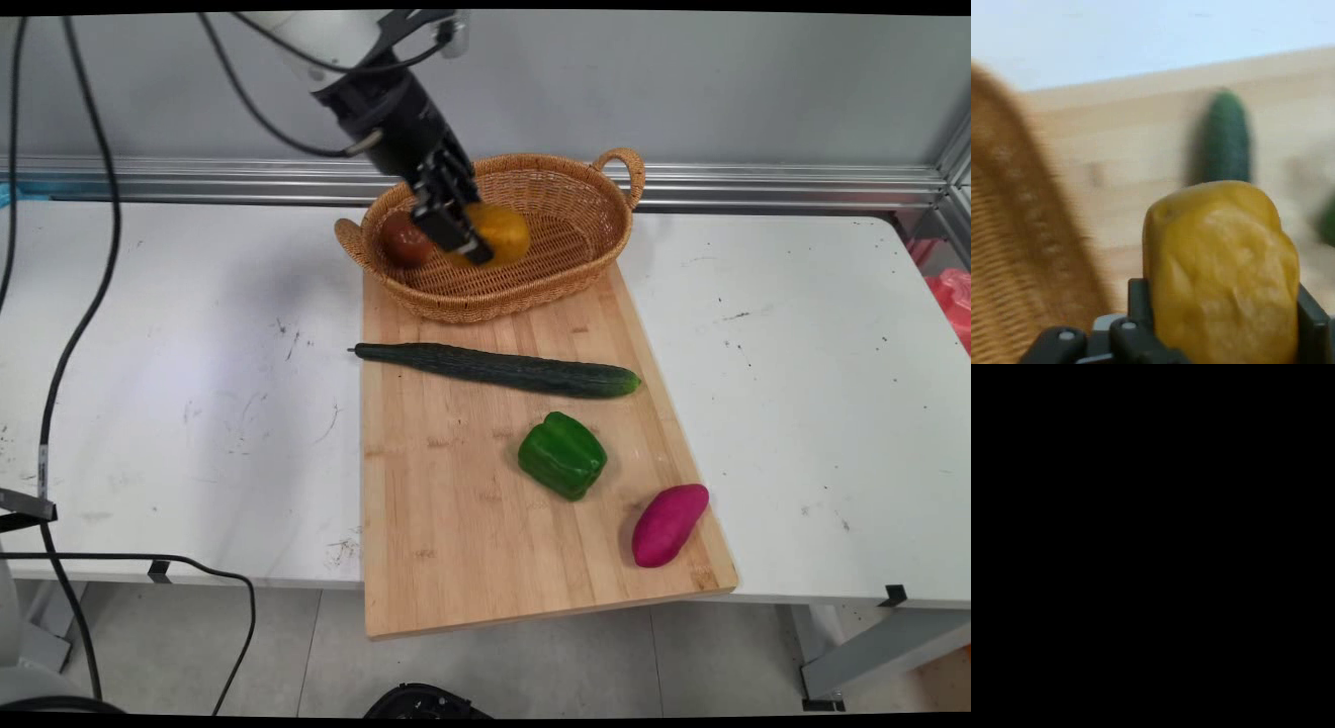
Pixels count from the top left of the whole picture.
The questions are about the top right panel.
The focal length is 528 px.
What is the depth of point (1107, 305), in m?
0.315
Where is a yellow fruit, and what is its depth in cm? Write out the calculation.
Position in the image: (1221, 281)
Edges: (1149, 284), (1299, 284)
Apparent size = 1299 − 1149 = 150 px
Physical size ≈ 4.2 cm
Distance = focal length × physical size ÷ apparent size = 528 × 4.2 ÷ 150 = 14.8 cm
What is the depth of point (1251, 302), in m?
0.144
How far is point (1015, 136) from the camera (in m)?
0.365
